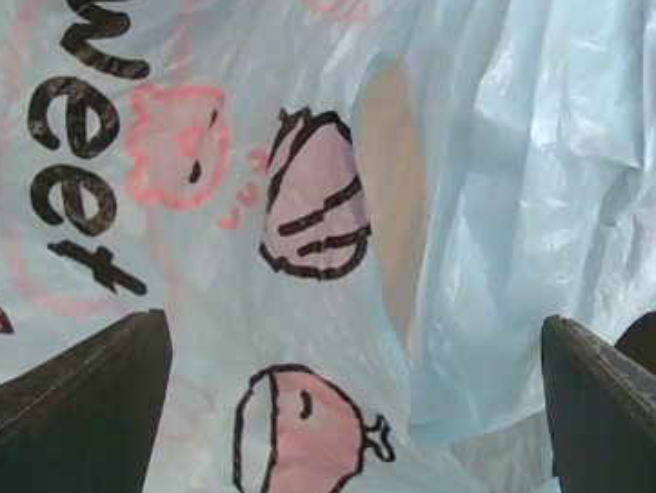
Measured from the camera, pixel (591, 31) is 145mm away.
Measured from the camera, pixel (584, 284) is 152mm away.
Measured from the camera, pixel (238, 93) is 211mm away.
Measured from the camera, pixel (95, 459) is 115mm away.
Measured from the camera, pixel (280, 253) is 209mm away.
Measured from the camera, pixel (542, 170) is 146mm away.
The distance from pixel (238, 93) to pixel (95, 459) is 120mm.
